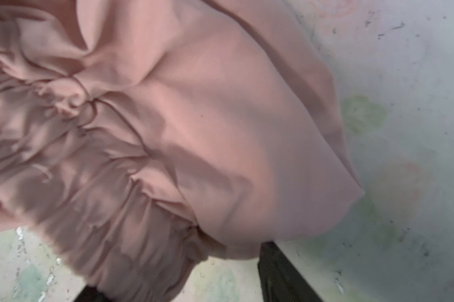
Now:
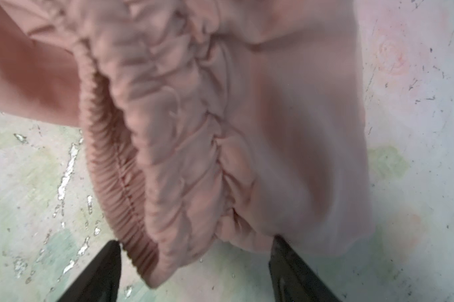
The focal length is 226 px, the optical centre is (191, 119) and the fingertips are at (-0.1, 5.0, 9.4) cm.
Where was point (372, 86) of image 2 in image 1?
[316, 38]
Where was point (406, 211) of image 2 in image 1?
[397, 162]
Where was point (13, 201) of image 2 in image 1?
out of view
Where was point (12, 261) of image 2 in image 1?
out of view
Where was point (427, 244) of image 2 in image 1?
[437, 193]
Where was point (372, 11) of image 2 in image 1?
out of view
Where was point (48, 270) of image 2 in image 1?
out of view
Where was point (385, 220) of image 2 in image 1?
[371, 178]
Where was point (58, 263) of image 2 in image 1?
[31, 296]
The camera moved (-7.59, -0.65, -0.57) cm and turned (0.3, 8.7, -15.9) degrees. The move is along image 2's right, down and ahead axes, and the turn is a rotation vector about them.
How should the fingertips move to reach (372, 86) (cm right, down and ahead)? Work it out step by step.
Same point in image 1: (316, 38)
Lens distortion: small
Without the rotation = (316, 38) rotated by (-0.3, -8.7, 15.9) degrees = (290, 75)
Shift in x = 290 - 372 = -82 px
Pixels from centre = 290 - 191 = 99 px
Depth = (focal length * move right - pixels from centre * move ahead) / shift = (226 * (-7.59) - 99 * (-0.57)) / (-82) = (-1715.34 - (-56.43)) / (-82) = -1658.91 / (-82) = 20.2 cm
Right of the camera ≈ 16.2 cm
Down from the camera ≈ -2.8 cm
From the fingertips = (right, down, depth) - fingertips = (16.2, -2.8, 20.2) - (-0.1, 5.0, 9.4) = (16.3, -7.8, 10.8) cm
If I closed now, would that point be between the fingertips? no
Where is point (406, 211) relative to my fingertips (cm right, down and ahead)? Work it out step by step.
Same point in image 1: (397, 162)
Lens distortion: small
Without the rotation = (397, 162) rotated by (-0.3, -8.7, 15.9) degrees = (325, 203)
Shift in x = 325 - 406 = -81 px
Pixels from centre = 325 - 191 = 134 px
Depth = (focal length * move right - pixels from centre * move ahead) / shift = (226 * (-7.59) - 134 * (-0.57)) / (-81) = (-1715.34 - (-76.38)) / (-81) = -1638.96 / (-81) = 20.2 cm
Right of the camera ≈ 19.4 cm
Down from the camera ≈ 7.7 cm
From the fingertips = (right, down, depth) - fingertips = (19.4, 7.7, 20.2) - (-0.1, 5.0, 9.4) = (19.5, 2.7, 10.8) cm
If I closed now, would that point be between the fingertips? no
